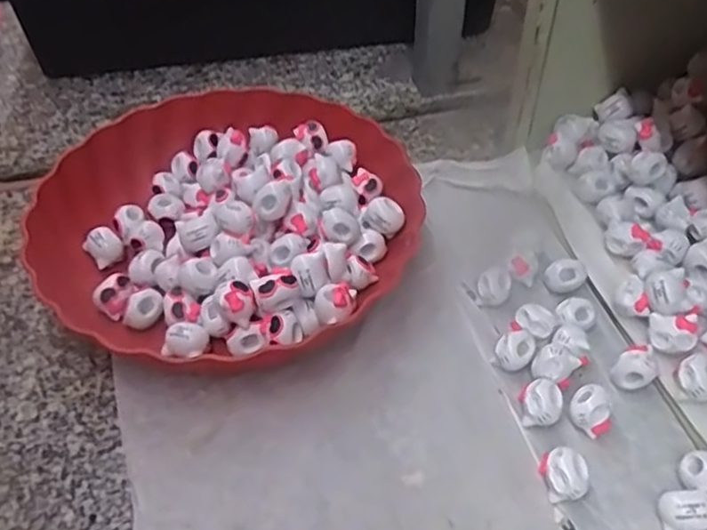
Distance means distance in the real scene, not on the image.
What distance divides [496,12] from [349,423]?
456mm

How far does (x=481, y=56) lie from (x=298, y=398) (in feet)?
1.280

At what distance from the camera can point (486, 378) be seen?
1.298 ft

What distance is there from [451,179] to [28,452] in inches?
13.09

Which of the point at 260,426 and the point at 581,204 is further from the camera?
the point at 581,204

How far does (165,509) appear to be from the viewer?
0.347m

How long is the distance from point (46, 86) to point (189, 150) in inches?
7.29

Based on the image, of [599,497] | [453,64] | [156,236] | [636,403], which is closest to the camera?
[599,497]

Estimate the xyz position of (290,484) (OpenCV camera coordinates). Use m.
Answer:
(-0.033, 0.114, 0.352)

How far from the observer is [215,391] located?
392 millimetres

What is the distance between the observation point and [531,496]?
34.4cm

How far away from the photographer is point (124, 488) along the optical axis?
35.5cm

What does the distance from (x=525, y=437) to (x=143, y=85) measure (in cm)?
45.1

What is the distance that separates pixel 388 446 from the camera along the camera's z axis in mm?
371

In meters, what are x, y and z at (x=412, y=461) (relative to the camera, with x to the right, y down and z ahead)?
(0.032, 0.106, 0.364)

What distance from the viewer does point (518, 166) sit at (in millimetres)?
511

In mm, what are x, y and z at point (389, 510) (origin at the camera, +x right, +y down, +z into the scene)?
(18, 125, 345)

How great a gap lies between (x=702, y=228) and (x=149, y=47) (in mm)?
566

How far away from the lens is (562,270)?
0.434m

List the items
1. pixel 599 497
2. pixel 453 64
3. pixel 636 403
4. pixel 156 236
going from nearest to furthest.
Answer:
pixel 599 497, pixel 636 403, pixel 156 236, pixel 453 64

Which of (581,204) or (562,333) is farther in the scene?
(581,204)

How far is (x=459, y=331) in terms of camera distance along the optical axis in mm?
422

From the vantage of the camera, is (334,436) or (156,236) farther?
(156,236)
